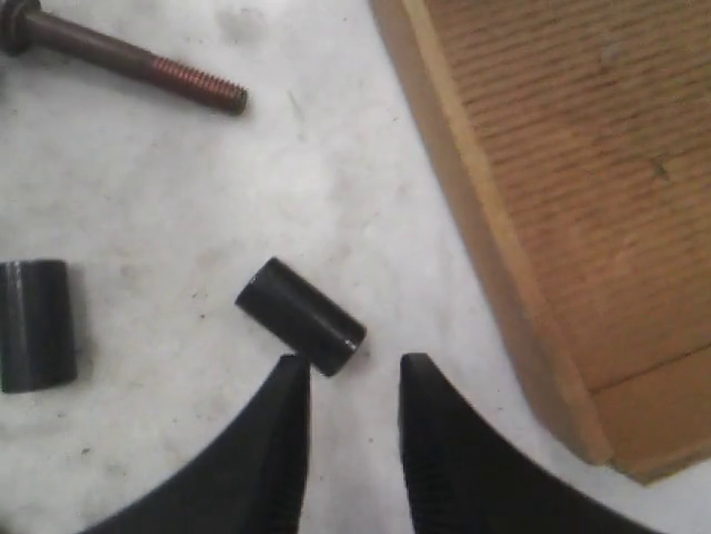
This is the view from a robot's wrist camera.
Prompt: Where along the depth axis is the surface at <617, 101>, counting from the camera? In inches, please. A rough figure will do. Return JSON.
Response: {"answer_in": 7}

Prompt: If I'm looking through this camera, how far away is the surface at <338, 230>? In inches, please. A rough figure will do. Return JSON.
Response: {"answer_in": 6}

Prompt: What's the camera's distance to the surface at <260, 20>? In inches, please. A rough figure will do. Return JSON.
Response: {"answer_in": 7}

